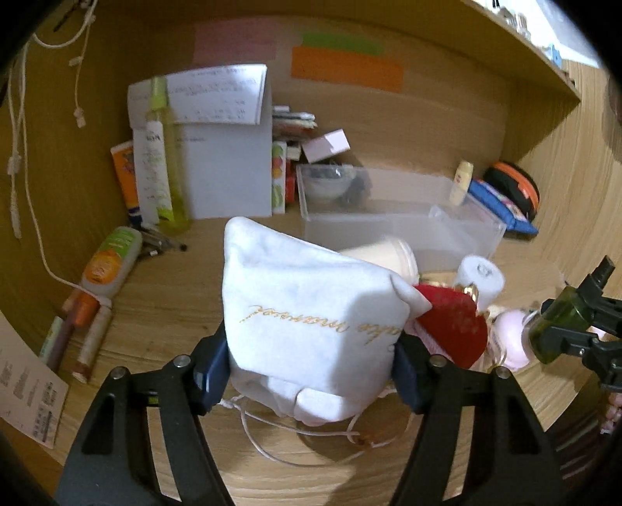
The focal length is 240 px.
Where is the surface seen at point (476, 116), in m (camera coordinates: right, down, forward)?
(0.374, -0.306, 0.381)

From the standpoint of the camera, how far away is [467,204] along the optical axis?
30.1cm

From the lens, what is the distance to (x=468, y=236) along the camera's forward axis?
23.7 cm

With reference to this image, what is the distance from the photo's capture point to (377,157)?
1.438 feet

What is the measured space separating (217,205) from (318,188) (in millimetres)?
154

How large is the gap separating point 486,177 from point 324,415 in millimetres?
593

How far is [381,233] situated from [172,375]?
0.680ft

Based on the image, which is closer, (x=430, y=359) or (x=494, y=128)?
(x=430, y=359)

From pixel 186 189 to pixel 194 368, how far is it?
0.306 metres

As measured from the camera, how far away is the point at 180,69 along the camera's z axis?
285 mm

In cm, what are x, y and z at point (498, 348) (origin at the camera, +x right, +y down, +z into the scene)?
(17.4, 9.0, 15.7)

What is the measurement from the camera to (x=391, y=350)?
0.288 ft

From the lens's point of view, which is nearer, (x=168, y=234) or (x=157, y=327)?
(x=157, y=327)

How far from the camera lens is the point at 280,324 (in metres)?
0.089

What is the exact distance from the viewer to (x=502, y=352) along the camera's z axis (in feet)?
0.497

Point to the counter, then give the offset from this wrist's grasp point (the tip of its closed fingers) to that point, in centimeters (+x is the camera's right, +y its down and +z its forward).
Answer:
(163,287), offset (-15.9, 0.3, 9.0)

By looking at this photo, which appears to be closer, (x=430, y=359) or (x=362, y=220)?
(x=430, y=359)

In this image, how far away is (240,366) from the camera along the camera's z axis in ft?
0.284
